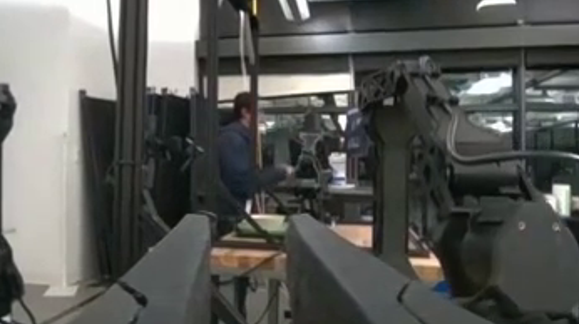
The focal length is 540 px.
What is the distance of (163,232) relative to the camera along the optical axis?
770 millimetres

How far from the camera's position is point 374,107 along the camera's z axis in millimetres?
717

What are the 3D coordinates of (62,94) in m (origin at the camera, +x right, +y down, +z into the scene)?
(-1.749, -0.522, 3.983)

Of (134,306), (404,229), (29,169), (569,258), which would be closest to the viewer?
(134,306)

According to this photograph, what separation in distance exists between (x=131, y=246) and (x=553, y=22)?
4654 millimetres

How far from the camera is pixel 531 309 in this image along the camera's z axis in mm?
402

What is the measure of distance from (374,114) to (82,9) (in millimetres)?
4015

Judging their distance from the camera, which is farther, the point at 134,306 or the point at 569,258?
the point at 569,258

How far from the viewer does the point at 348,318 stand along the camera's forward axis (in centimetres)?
7.5

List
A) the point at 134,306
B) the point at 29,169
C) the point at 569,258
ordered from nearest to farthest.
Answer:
the point at 134,306 < the point at 569,258 < the point at 29,169

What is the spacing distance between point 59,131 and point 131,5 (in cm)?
361.4

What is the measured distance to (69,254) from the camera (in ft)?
13.015

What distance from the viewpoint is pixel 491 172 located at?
453 millimetres

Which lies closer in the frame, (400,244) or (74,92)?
(400,244)

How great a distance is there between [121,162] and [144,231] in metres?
0.104

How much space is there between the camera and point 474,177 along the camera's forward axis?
453mm

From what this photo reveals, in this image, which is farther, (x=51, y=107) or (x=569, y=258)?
(x=51, y=107)

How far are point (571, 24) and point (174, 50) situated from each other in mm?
3133

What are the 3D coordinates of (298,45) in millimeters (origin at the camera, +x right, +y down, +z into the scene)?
(62, -991, 4678)

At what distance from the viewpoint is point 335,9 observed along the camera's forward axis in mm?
4648

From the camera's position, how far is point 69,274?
3.965m

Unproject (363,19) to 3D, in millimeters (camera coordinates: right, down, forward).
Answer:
(601, -1196, 4652)
